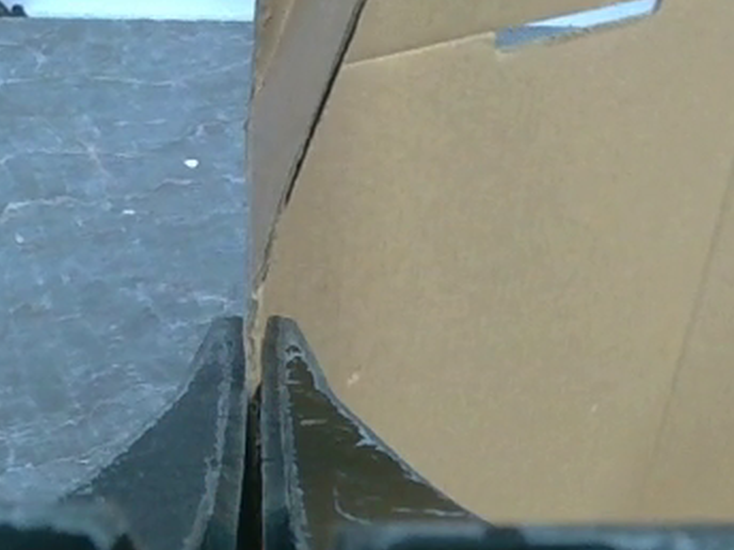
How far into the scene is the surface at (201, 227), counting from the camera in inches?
I'd say 19.1 in.
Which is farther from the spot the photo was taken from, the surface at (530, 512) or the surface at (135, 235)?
The surface at (135, 235) lies farther out.
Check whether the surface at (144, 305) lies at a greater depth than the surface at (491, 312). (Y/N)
Y.
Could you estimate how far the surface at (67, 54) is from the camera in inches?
That's 22.1 in.
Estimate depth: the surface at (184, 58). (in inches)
The depth is 23.0 in.
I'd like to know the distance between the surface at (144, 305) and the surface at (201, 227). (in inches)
I'd say 2.5 in.
